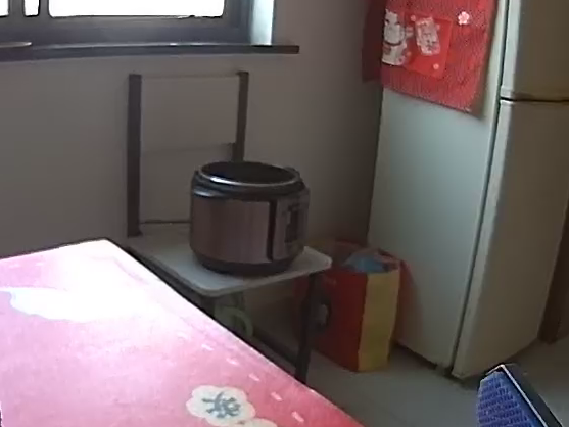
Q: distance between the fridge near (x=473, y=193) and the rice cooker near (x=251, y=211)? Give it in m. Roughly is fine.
around 0.7 m
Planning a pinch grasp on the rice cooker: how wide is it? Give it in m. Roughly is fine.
around 0.3 m
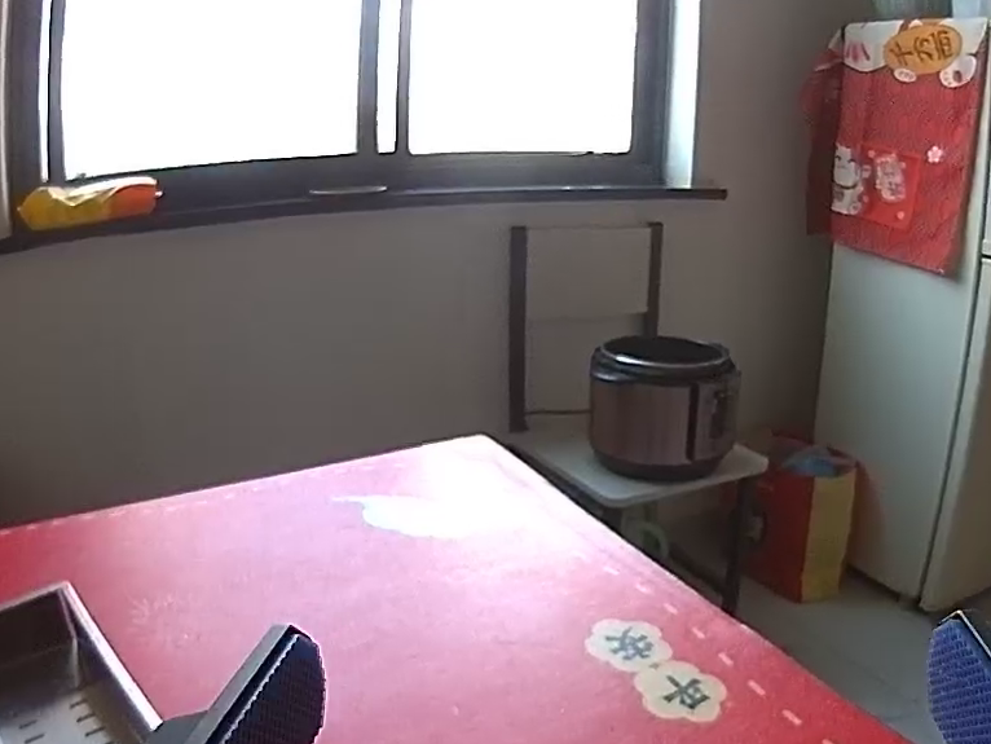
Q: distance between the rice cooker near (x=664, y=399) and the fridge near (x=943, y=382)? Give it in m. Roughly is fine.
around 0.7 m
